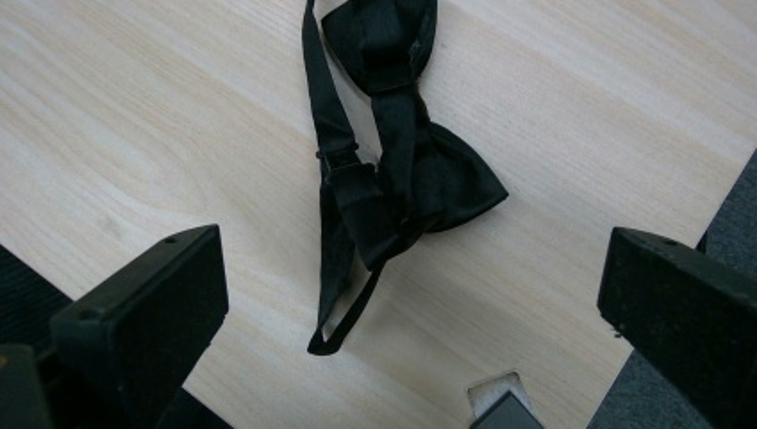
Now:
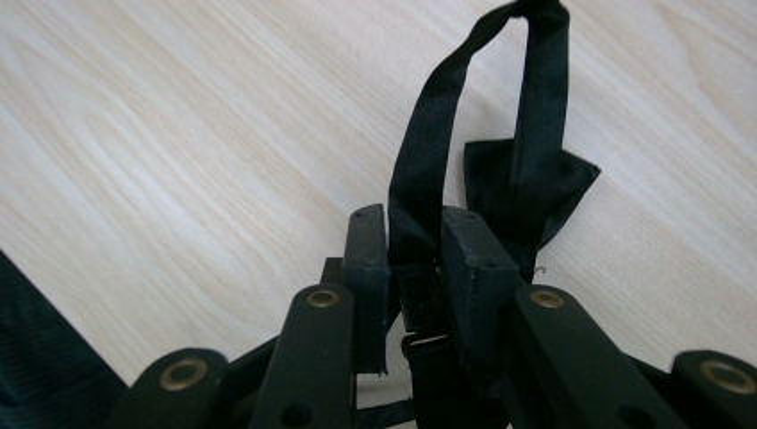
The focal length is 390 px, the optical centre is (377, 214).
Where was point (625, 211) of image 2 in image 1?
[503, 48]
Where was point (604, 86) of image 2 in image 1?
out of view
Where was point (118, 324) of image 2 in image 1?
[44, 232]
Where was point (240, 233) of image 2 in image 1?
[147, 129]
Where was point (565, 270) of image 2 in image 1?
[453, 110]
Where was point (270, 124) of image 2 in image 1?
[164, 27]
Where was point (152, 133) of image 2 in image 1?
[56, 54]
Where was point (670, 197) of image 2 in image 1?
[543, 28]
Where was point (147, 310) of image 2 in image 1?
[69, 214]
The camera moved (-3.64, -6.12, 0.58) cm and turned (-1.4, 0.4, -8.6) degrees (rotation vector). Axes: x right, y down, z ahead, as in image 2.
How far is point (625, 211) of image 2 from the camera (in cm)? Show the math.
Same point in image 1: (503, 48)
Lens distortion: small
With the camera's turn undone = (503, 48) rotated by (1.4, -0.4, 8.6) degrees = (526, 58)
Shift in y = 58 - 211 = -153 px
Pixels from centre = 58 - 214 = -156 px
Depth = (focal length × move down - pixels from centre × move ahead) / shift = (390 × (-6.12) - (-156) × 0.58) / (-153) = (-2386.8 - (-90.48)) / (-153) = -2296.32 / (-153) = 15.0 cm
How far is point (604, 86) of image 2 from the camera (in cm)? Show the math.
Same point in image 1: out of view, so can't triangulate
Estimated depth ≈ 15.4 cm
